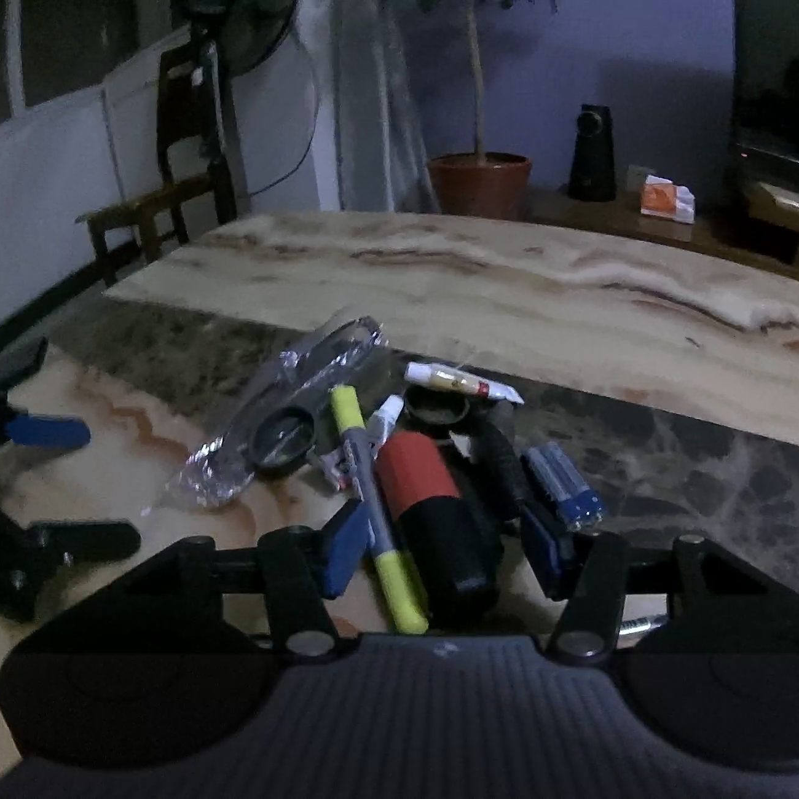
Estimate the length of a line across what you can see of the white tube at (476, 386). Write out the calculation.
Physical size ≈ 5.8 cm
Edges: (405, 370), (520, 396)
Size in pixels = √((520 − 405)² + (396 − 370)²) = 118 px
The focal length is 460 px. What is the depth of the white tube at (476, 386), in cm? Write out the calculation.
Distance = focal length × physical size / size in pixels = 460 × 5.8 / 118 = 22.6 cm
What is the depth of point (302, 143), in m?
1.020
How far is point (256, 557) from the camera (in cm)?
8.5
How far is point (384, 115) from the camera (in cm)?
97.9
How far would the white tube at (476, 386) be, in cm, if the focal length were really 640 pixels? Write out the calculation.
Distance = focal length × physical size / size in pixels = 640 × 5.8 / 118 = 31.5 cm
